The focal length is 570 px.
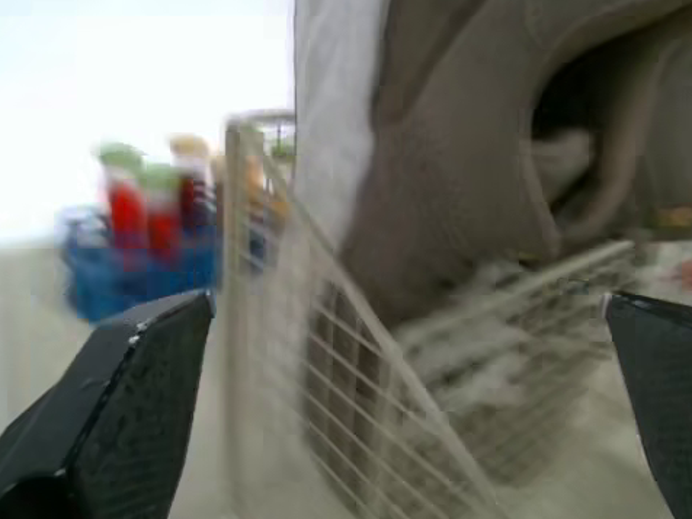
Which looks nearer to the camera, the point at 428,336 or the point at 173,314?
the point at 173,314

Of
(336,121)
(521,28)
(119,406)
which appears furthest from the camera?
(336,121)

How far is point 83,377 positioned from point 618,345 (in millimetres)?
83

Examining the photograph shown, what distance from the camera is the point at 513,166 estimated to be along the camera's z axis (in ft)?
0.45

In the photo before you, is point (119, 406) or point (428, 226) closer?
point (119, 406)

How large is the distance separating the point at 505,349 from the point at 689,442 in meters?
0.15

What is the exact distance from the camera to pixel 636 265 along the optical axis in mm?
252

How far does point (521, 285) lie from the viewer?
0.644ft

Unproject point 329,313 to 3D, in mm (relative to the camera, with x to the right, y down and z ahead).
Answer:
(-5, 17, 187)

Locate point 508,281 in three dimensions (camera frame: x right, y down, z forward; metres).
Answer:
(0.054, 0.007, 0.188)

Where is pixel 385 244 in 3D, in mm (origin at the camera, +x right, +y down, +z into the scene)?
(12, -4, 166)

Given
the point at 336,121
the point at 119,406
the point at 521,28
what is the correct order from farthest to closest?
the point at 336,121 → the point at 521,28 → the point at 119,406

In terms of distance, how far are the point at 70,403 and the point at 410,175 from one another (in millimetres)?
110

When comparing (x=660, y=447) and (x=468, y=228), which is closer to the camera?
(x=660, y=447)

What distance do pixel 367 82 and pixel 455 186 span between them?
0.132 feet

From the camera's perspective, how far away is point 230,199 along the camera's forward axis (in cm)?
21.3

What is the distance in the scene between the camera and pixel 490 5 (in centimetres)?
13.0

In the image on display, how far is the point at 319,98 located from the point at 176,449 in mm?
118

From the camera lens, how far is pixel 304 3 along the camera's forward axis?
16.9cm

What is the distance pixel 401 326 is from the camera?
0.18 meters

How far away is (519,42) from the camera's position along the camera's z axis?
0.415ft

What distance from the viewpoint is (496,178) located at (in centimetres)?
14.1
